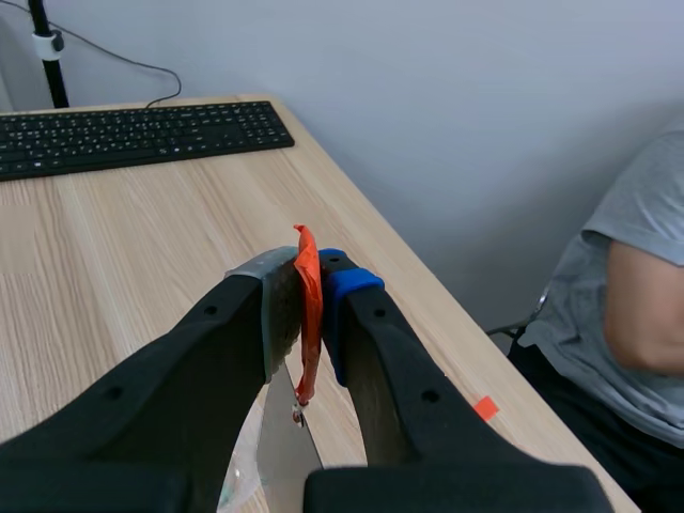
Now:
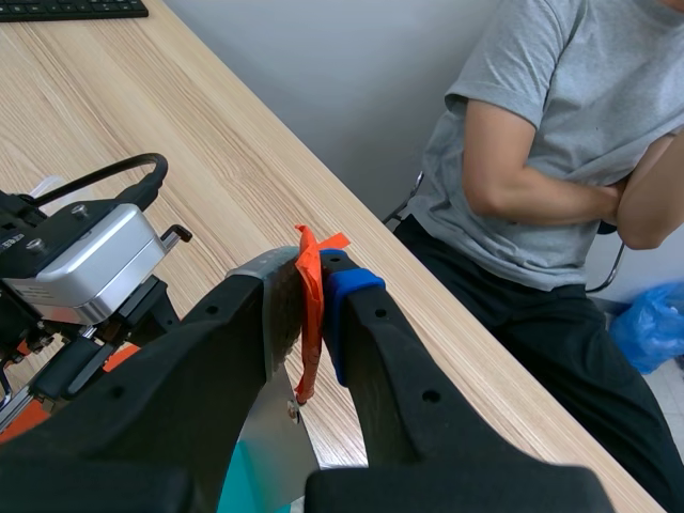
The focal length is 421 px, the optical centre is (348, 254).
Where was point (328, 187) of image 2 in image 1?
[470, 339]
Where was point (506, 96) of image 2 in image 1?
[665, 246]
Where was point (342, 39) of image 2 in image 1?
[469, 160]
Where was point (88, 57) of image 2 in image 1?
[243, 192]
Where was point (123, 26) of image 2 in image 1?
[272, 156]
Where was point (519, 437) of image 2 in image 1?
out of view
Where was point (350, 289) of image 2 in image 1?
on the gripper
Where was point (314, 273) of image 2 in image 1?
moved
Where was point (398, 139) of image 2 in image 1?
[513, 253]
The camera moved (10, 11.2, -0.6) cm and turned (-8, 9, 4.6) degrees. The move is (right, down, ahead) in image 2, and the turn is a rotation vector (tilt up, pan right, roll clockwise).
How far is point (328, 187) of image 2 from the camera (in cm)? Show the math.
Match in image 1: (470, 339)
Lens distortion: small
Without the rotation = (470, 339) rotated by (8, -9, -4.6) degrees = (403, 270)
Shift in y = 270 - 187 = 83 px
Pixels from centre = 270 - 254 = 16 px
Depth = (focal length × move down - pixels from centre × move ahead) / shift = (421 × 11.2 - 16 × (-0.6)) / 83 = (4715.2 - (-9.6)) / 83 = 4724.8 / 83 = 56.9 cm
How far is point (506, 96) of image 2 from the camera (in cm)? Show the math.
Match in image 1: (665, 246)
Lens distortion: small
Without the rotation = (665, 246) rotated by (8, -9, -4.6) degrees = (572, 169)
Shift in y = 169 - 96 = 73 px
Pixels from centre = 169 - 254 = -85 px
Depth = (focal length × move down - pixels from centre × move ahead) / shift = (421 × 11.2 - (-85) × (-0.6)) / 73 = (4715.2 - 51) / 73 = 4664.2 / 73 = 63.9 cm
